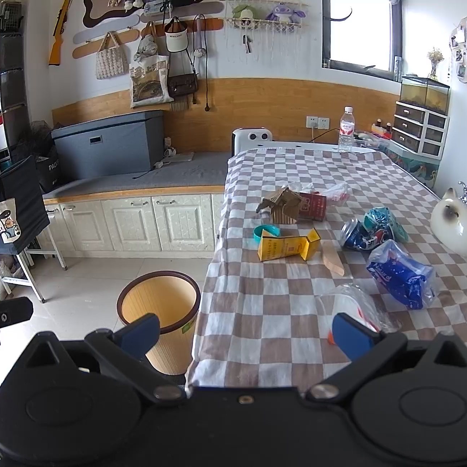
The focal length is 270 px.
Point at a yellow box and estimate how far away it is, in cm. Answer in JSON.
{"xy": [287, 246], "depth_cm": 44.4}
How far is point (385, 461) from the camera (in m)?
0.03
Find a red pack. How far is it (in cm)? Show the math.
Position in the image: (312, 205)
Edge pixels: (312, 220), (313, 193)
Size in pixels = sqrt((313 - 312)^2 + (220 - 193)^2) = 27 px
Physical size ≈ 6.1 cm
Distance = focal length * physical size / size in pixels = 270 * 6.1 / 27 = 61.0 cm
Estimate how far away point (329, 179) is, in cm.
81.1
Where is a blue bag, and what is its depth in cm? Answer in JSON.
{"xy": [398, 275], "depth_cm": 39.8}
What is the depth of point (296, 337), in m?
0.33
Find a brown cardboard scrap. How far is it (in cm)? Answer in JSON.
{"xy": [283, 205], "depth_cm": 52.8}
